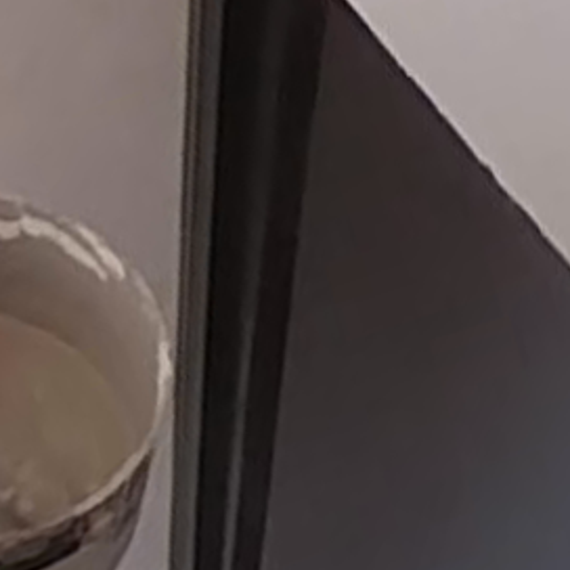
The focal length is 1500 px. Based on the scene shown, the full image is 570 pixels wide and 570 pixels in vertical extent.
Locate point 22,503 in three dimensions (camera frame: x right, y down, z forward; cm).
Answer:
(-10.2, 8.5, 59.7)

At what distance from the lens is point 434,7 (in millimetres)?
585

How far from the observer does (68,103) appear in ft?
2.918

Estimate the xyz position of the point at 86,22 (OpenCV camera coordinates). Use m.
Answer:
(-0.112, -0.149, 0.841)

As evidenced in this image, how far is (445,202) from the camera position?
0.852 metres

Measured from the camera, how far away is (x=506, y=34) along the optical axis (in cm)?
54.5

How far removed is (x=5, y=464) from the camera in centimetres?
60.4

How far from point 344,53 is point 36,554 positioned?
40.1 cm

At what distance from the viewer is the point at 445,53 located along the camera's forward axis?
0.584 meters

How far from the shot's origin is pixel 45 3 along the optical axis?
82.7 centimetres

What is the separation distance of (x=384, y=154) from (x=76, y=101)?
0.188 metres

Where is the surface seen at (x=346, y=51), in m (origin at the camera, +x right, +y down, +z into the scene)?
(0.036, -0.134, 0.853)

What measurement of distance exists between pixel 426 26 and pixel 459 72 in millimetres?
27

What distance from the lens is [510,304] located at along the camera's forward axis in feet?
2.756

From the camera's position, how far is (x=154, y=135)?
94.9 cm
